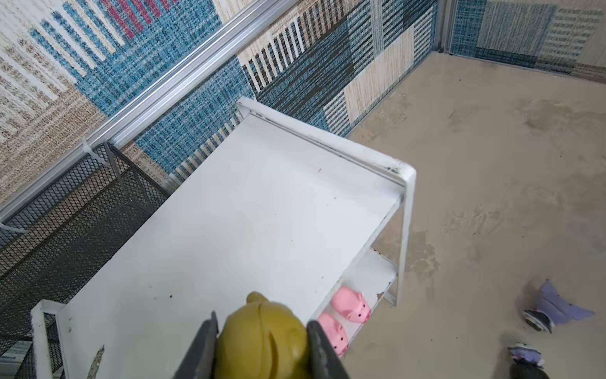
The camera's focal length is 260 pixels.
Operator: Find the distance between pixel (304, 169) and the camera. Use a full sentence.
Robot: In this image, the depth of pixel (304, 169) is roughly 9.6 inches.
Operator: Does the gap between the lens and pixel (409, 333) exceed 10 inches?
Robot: Yes.
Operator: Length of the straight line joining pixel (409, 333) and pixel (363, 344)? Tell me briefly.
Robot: The distance from pixel (409, 333) to pixel (363, 344) is 3.0 inches.
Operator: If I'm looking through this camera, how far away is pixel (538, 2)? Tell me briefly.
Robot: The camera depth at pixel (538, 2) is 24.7 inches.
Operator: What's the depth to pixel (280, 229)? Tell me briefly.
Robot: The depth of pixel (280, 229) is 8.6 inches.
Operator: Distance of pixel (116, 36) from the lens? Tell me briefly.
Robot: The range from the camera to pixel (116, 36) is 11.5 inches.
